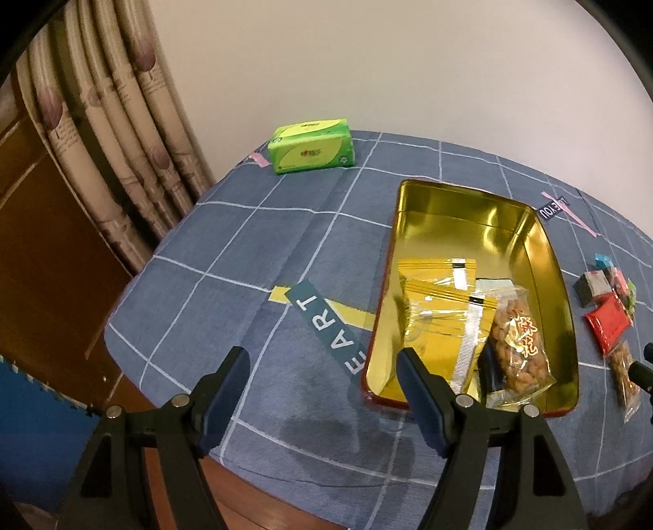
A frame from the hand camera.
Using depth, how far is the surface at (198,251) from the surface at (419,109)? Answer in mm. roughly 486 mm
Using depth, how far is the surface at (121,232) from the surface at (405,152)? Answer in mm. roughly 759 mm
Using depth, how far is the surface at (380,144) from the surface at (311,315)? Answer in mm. roughly 377 mm
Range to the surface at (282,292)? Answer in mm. roughly 247 mm
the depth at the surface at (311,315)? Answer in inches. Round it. roughly 9 in
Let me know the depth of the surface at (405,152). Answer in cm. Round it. roughly 40 cm
